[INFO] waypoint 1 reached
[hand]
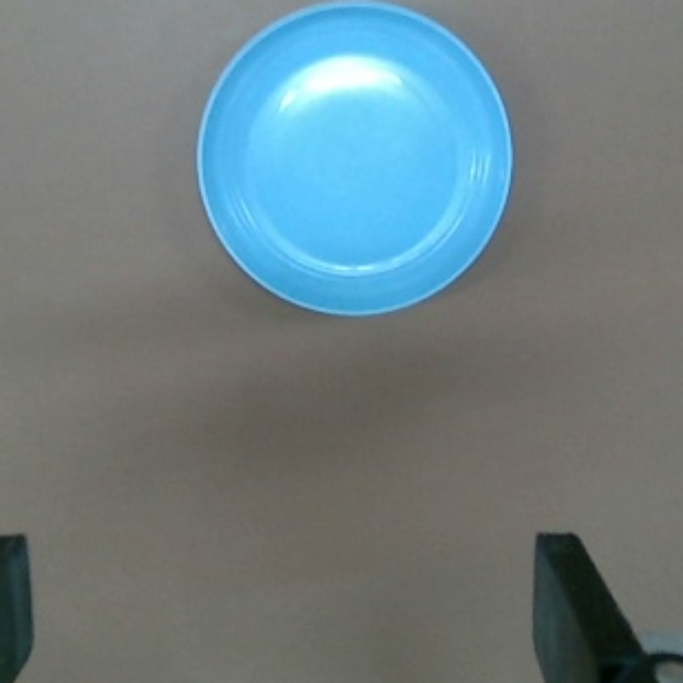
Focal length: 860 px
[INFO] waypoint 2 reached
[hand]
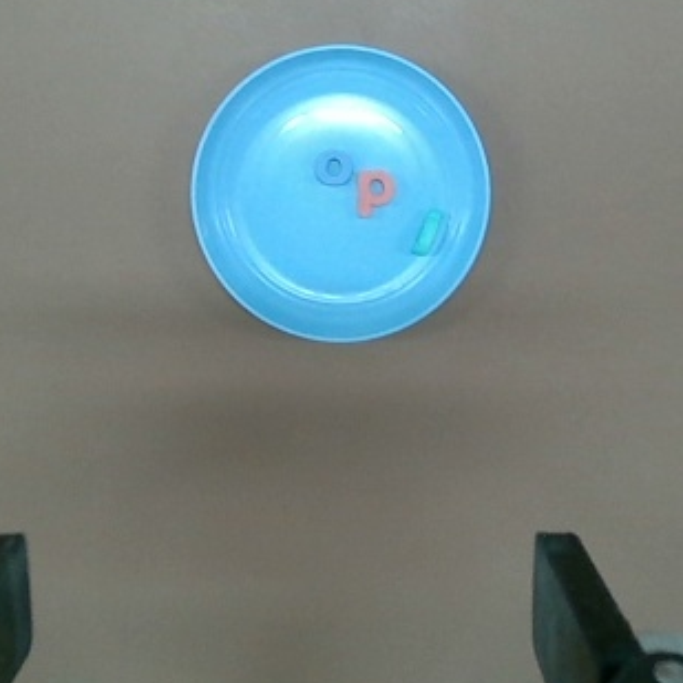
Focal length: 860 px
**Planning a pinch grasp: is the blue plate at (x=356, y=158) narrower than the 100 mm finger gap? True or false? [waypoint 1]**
False.

